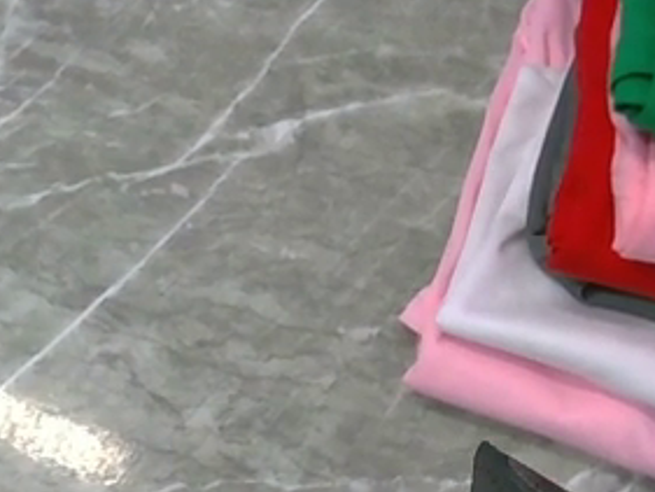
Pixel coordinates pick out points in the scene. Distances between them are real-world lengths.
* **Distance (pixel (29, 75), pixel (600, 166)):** 0.263 m.
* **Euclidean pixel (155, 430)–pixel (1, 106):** 0.175 m.
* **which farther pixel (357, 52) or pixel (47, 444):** Pixel (357, 52).
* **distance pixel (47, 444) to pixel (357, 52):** 0.234 m.
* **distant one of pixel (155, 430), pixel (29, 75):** Pixel (29, 75).
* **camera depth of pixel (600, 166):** 0.344 m.
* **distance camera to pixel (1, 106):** 0.431 m.
